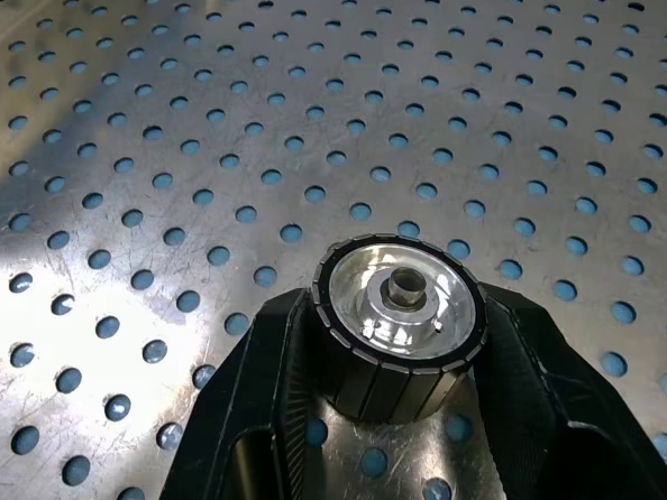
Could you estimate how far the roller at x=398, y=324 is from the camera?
85 millimetres
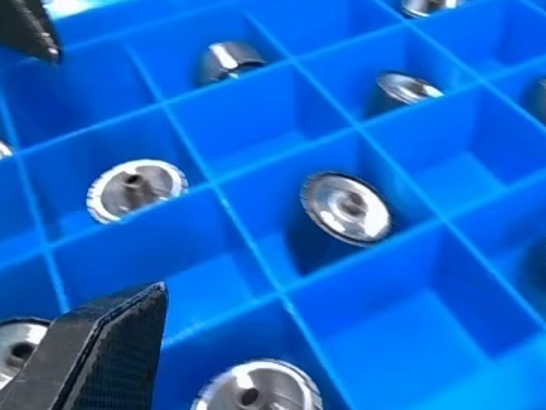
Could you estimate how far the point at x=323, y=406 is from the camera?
152 millimetres
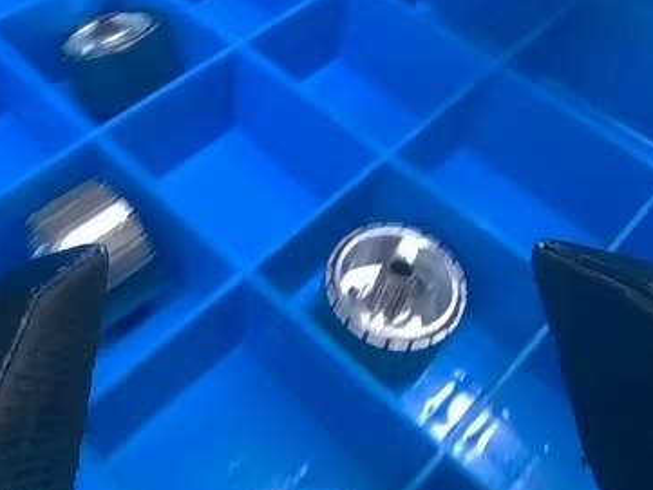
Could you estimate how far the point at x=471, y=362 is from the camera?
194 millimetres
